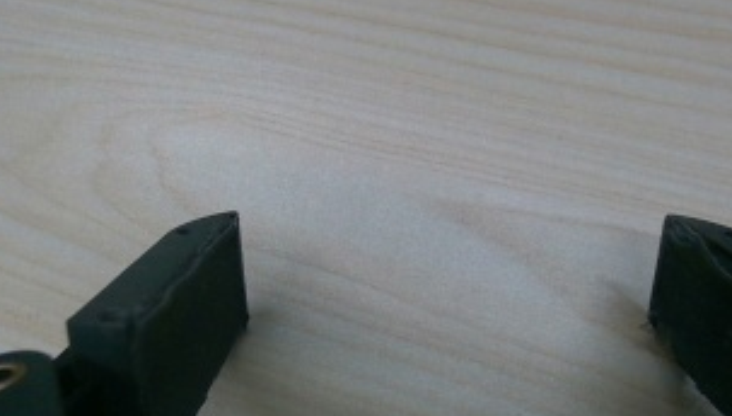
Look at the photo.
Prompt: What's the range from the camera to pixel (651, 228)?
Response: roughly 110 mm

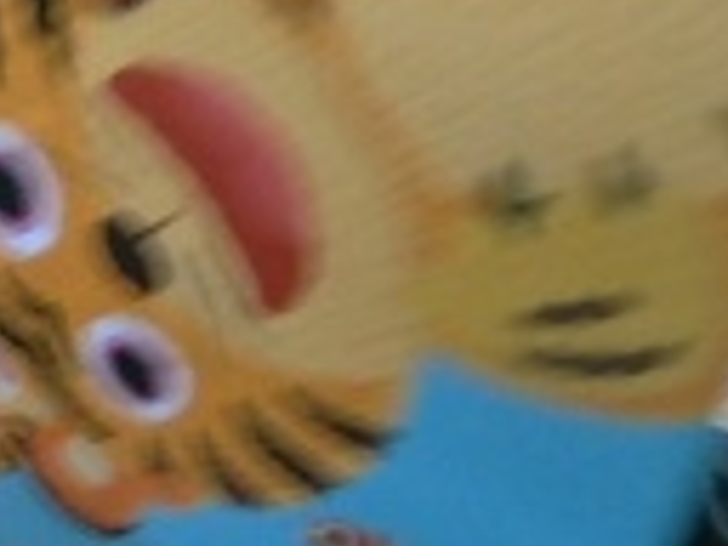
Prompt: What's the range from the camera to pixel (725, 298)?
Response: roughly 68 mm

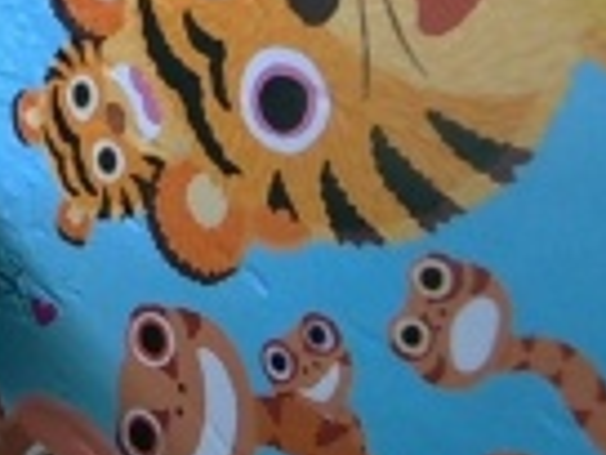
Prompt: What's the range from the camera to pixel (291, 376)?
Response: roughly 81 mm

